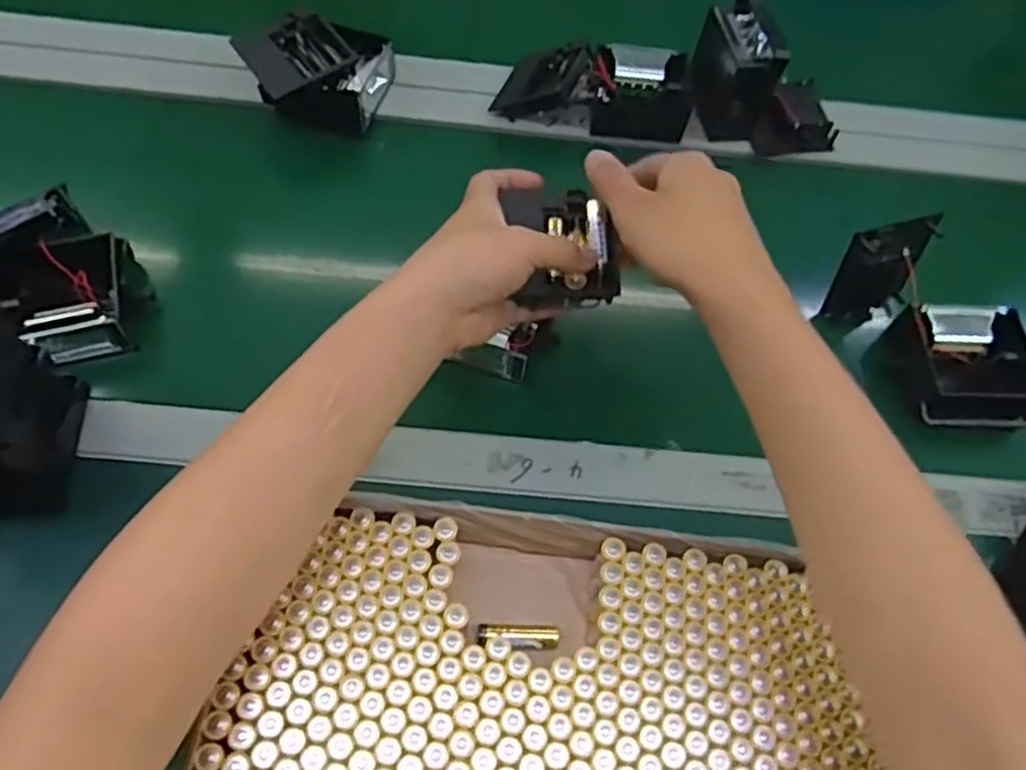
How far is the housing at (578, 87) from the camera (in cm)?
66.5
